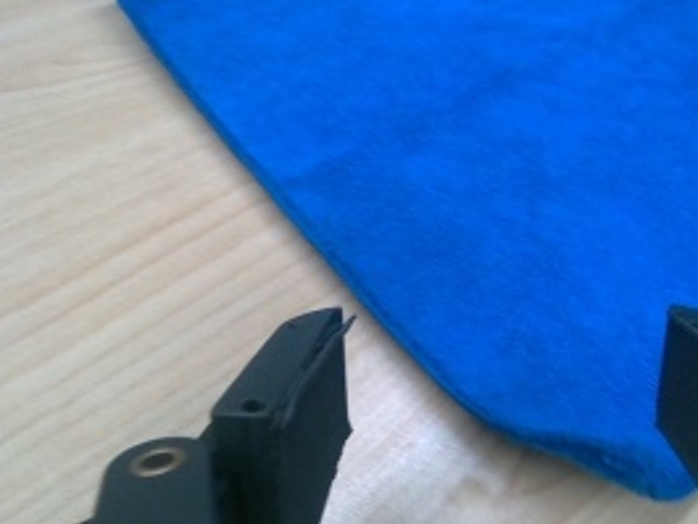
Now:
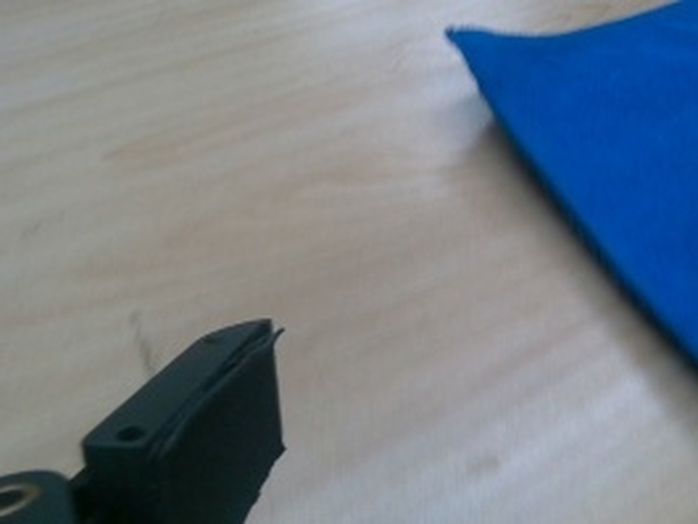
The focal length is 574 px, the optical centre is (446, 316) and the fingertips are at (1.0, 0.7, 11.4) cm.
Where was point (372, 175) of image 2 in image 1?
[20, 82]
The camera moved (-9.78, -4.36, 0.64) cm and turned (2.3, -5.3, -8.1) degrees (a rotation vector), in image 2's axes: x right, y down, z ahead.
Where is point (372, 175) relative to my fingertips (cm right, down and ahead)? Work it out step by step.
In image 1: (20, 82)
Lens distortion: small
Without the rotation = (20, 82) rotated by (-2.3, 5.3, 8.1) degrees = (135, 71)
Shift in x = 135 - 372 = -237 px
Pixels from centre = 135 - 446 = -311 px
Depth = (focal length × move right - pixels from centre × move ahead) / shift = (574 × (-9.78) - (-311) × 0.64) / (-237) = (-5613.72 - (-199.04)) / (-237) = -5414.68 / (-237) = 22.8 cm
Right of the camera = (x - centre x) × depth / focal length = (372 - 446) × 22.8 / 574 = -2.9 cm
Down from the camera = (y - centre y) × depth / focal length = (175 - 316) × 22.8 / 574 = -5.6 cm
From the fingertips = (right, down, depth) - fingertips = (-2.9, -5.6, 22.8) - (1.0, 0.7, 11.4) = (-3.9, -6.3, 11.4) cm
Would closing now pinch that exact spot? no
